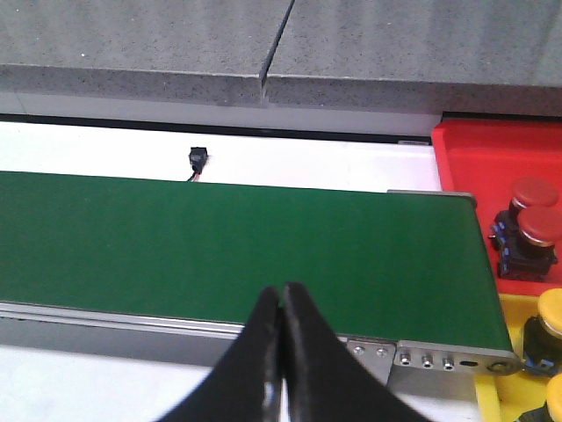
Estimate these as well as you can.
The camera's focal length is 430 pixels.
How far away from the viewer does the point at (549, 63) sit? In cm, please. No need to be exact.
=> 51 cm
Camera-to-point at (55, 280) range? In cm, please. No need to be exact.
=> 35 cm
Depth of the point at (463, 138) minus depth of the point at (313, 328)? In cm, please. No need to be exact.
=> 45 cm
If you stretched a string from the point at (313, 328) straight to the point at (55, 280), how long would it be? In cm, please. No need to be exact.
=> 32 cm
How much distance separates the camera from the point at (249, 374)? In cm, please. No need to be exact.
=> 7 cm
